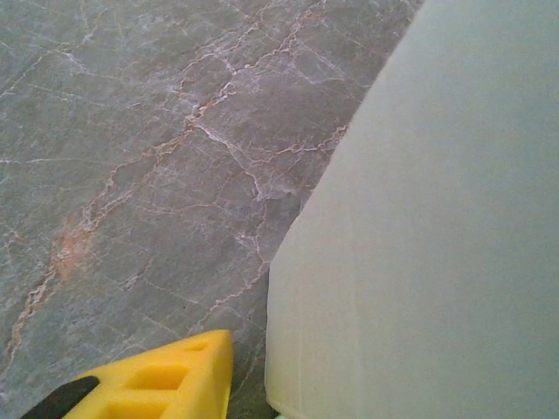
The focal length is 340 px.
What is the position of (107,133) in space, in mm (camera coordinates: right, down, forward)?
(-61, -28, 124)

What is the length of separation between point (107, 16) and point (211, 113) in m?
0.070

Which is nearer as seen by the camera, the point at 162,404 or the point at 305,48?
the point at 162,404

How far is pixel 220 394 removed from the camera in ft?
0.255

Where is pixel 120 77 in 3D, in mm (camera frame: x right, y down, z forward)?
(-62, -53, 136)

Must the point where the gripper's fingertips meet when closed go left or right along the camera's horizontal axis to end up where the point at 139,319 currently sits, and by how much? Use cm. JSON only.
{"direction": "left", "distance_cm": 4.0}

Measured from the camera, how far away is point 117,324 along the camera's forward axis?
0.096m

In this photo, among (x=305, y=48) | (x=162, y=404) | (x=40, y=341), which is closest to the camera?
(x=162, y=404)

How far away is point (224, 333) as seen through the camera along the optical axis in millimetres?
85

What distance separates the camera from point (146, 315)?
9.9 cm

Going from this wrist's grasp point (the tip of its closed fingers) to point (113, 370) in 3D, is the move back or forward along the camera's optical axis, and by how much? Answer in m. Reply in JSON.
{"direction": "back", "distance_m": 0.026}

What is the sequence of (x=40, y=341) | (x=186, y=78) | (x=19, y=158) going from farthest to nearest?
1. (x=186, y=78)
2. (x=19, y=158)
3. (x=40, y=341)

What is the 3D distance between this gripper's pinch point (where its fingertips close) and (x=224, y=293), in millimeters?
22

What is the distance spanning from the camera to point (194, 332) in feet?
0.325

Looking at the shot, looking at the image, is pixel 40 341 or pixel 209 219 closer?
pixel 40 341

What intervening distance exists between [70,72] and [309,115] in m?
0.096

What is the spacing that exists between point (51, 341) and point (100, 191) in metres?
0.047

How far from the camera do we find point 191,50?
0.150 m

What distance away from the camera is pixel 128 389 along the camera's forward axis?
2.41 inches

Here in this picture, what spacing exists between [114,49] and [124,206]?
0.075 m

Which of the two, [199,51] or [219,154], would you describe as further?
[199,51]

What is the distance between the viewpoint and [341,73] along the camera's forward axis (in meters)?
0.159

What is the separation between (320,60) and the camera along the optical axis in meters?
0.161

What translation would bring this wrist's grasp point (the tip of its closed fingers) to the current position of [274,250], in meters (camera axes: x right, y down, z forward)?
(-0.001, -0.021, 0.021)

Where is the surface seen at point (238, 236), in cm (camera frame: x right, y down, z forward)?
(-1.2, 0.9, 11.4)

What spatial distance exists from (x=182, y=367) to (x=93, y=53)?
13.1 centimetres
